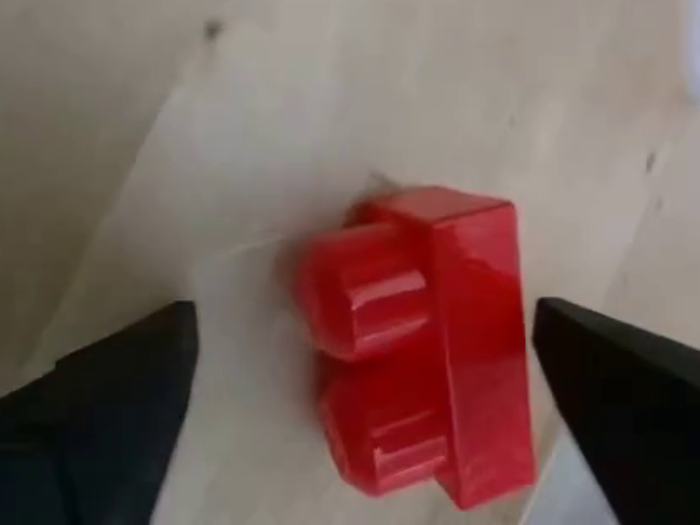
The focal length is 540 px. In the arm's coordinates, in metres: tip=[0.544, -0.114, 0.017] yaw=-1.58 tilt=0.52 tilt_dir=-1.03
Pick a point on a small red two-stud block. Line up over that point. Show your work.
Small red two-stud block: at (420, 348)
Where the gripper would land: (367, 316)
Gap right in the image ≈ 0.009 m
Gap up in the image ≈ -0.006 m
Image right, in the arm's axes = (cos(yaw), sin(yaw)) = (cos(-1.58), sin(-1.58)) = (-0.009, -1.000)
Image up, in the arm's axes = (-sin(yaw), cos(yaw)) = (1.000, -0.009)
Move = gap right · image right + gap up · image up = 0.009 · (-0.009, -1.000) + (-0.006) · (1.000, -0.009) = (-0.006, -0.009) m
Goal = tip + move = (0.544, -0.114) + (-0.006, -0.009) = (0.538, -0.123) m
Length of the move = √((-0.006)² + (-0.009)²) = 0.011 m
Lined up to begin with (within 0.02 m)? 0.011 < 0.02, so yes
